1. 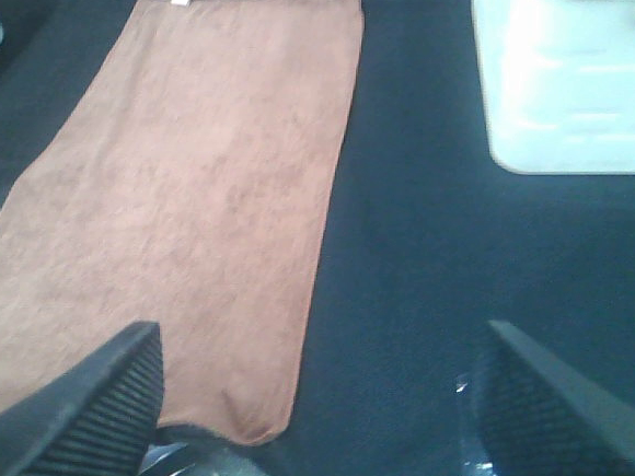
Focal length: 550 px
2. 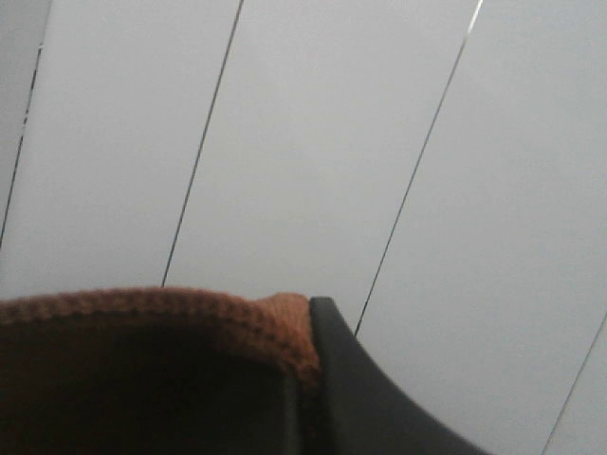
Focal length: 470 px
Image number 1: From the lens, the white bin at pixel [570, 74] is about 16 in away.
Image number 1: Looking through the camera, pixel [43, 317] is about 19 in away.
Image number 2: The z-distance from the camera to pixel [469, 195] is 27 in.
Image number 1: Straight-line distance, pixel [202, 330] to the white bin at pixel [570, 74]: 14 in.
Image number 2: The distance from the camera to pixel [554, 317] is 29 in.
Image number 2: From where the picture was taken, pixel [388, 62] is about 26 in away.
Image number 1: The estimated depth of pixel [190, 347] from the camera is 17 in.
